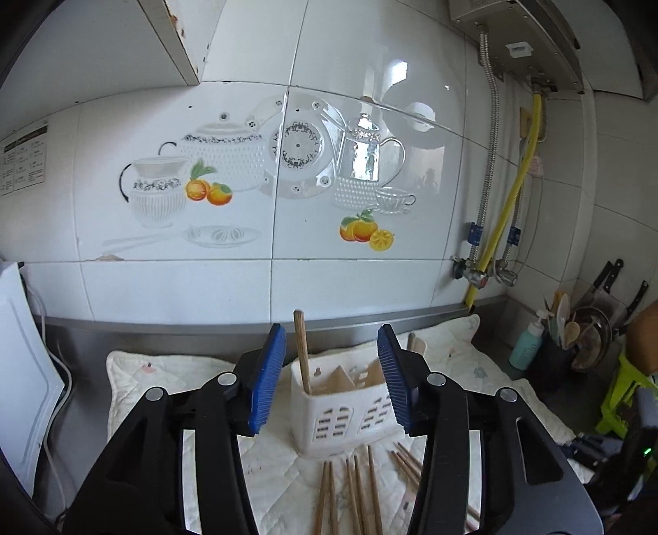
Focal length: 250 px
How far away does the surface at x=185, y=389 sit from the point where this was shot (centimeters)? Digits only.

33.2

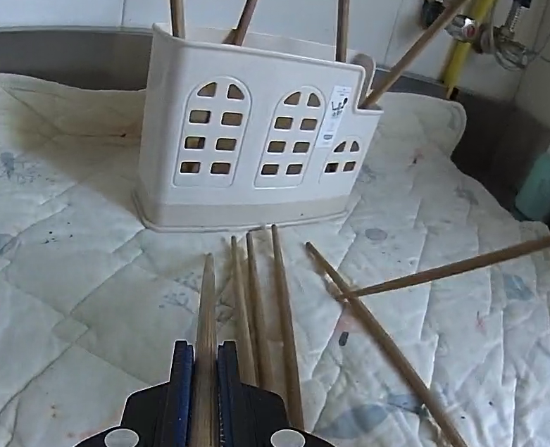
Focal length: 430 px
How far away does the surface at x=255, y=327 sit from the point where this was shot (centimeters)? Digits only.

25.9

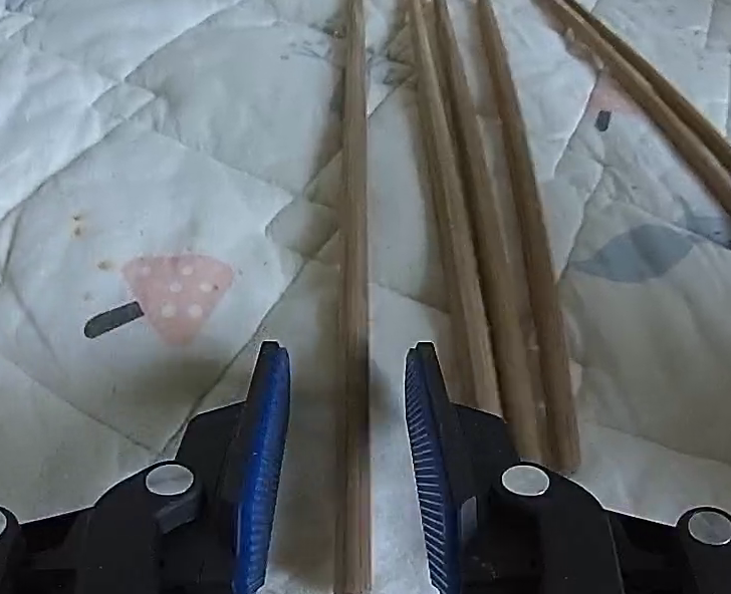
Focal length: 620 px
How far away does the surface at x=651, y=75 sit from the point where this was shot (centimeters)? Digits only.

23.0

